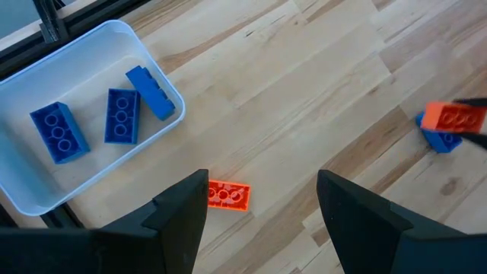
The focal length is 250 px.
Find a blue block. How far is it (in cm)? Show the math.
Location: (53, 118)
Endpoints: (47, 106), (74, 159)
Span in pixels = √((74 - 47)² + (159 - 106)²) = 59 px
Actual span ≈ 6.6 cm
Depth = focal length × actual span / span in pixels = 250 × 6.6 / 59 = 28.0 cm
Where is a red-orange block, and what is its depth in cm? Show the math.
Location: (449, 117)
Endpoints: (452, 132), (455, 103)
Span in pixels = √((455 - 452)² + (132 - 103)²) = 29 px
Actual span ≈ 3.4 cm
Depth = focal length × actual span / span in pixels = 250 × 3.4 / 29 = 29.3 cm
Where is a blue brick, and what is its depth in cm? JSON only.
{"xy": [444, 141], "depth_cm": 35.9}
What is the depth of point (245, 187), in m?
0.308
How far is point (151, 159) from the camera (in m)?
0.308
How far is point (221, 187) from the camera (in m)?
0.304
